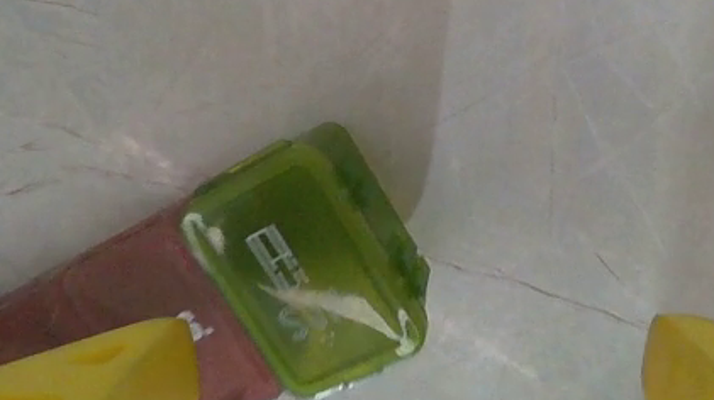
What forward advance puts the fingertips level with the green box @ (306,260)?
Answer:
about 1.8 cm
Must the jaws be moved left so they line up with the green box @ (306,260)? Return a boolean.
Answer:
true
